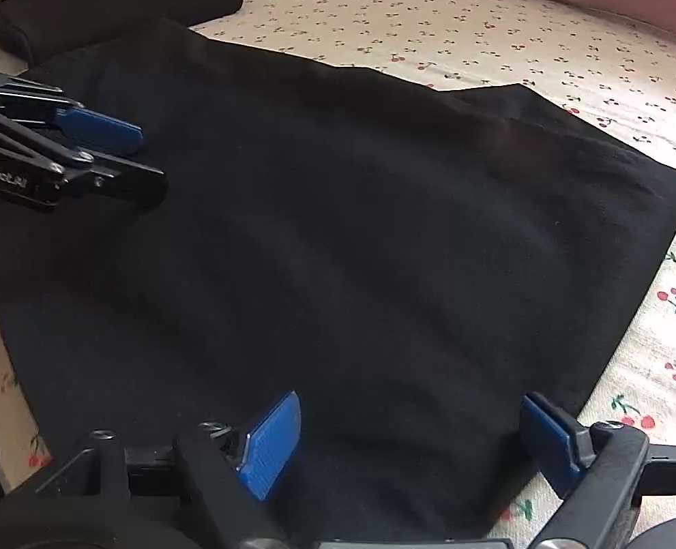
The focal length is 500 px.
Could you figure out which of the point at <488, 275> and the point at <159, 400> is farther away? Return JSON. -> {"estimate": "point at <488, 275>"}
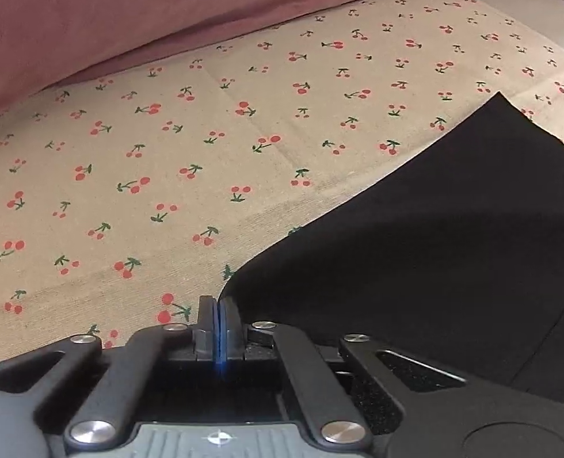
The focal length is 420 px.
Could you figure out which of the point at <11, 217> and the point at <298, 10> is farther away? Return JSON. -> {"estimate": "point at <298, 10>"}
